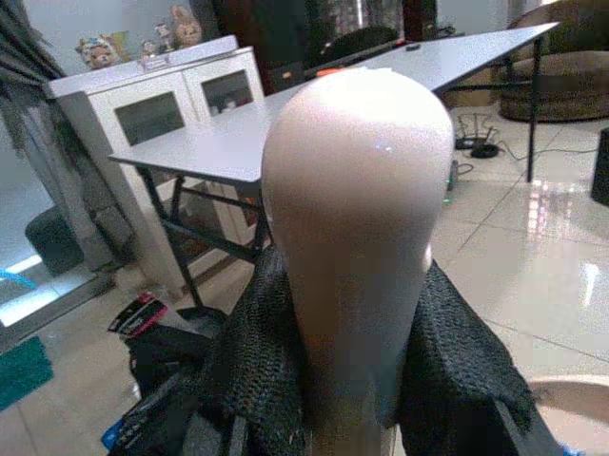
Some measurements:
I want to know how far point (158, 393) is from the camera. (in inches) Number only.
31.5
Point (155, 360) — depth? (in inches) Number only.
33.7
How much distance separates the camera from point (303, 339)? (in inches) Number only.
2.4
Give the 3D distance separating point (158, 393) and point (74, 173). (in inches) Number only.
36.2
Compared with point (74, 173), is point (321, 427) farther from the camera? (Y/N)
N
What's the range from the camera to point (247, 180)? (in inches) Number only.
23.7
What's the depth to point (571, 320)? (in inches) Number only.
38.1
